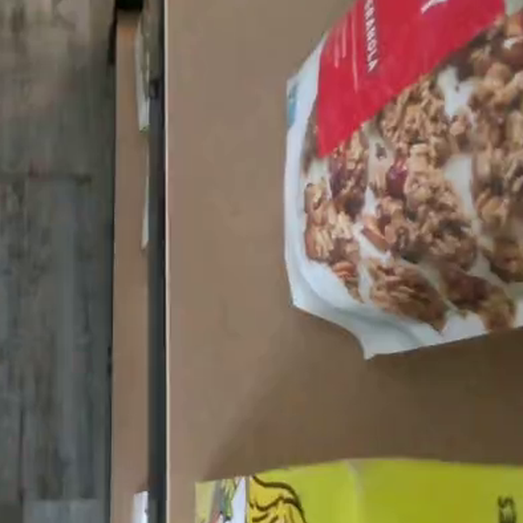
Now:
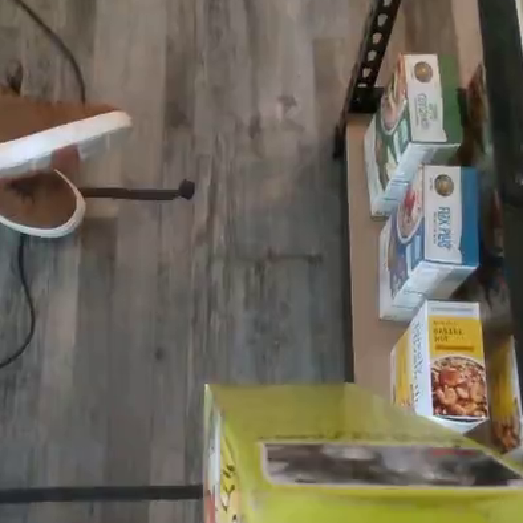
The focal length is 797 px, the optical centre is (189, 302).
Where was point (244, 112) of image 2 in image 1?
[7, 1]
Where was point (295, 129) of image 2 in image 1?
[65, 26]
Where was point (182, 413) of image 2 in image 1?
out of view
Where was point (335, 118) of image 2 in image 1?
[109, 16]
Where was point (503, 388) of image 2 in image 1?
hidden
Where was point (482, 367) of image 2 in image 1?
hidden
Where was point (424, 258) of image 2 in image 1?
hidden
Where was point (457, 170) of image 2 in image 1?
hidden
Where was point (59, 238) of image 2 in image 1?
out of view
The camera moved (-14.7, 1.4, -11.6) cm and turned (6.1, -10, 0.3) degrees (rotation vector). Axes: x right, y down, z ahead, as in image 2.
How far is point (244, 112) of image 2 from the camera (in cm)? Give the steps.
In image 1: (7, 1)
Lens distortion: small
Corrected for the turn = (7, 1) rotated by (-6.1, 10, -0.3) degrees = (152, 101)
Disparity in x = 152 − 244 = -92 px
Pixels from centre = 152 − 189 = -37 px
Depth = (focal length × move right − pixels from centre × move ahead) ÷ disparity = (797 × (-14.7) − (-37) × (-11.6)) ÷ (-92) = (-11715.9 − 429.2) ÷ (-92) = -12145.1 ÷ (-92) = 132.0 cm
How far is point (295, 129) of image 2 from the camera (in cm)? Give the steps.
In image 1: (65, 26)
Lens distortion: small
Corrected for the turn = (65, 26) rotated by (-6.1, 10, -0.3) degrees = (206, 121)
Disparity in x = 206 − 295 = -89 px
Pixels from centre = 206 − 189 = 17 px
Depth = (focal length × move right − pixels from centre × move ahead) ÷ disparity = (797 × (-14.7) − 17 × (-11.6)) ÷ (-89) = (-11715.9 − (-197.2)) ÷ (-89) = -11518.7 ÷ (-89) = 129.4 cm
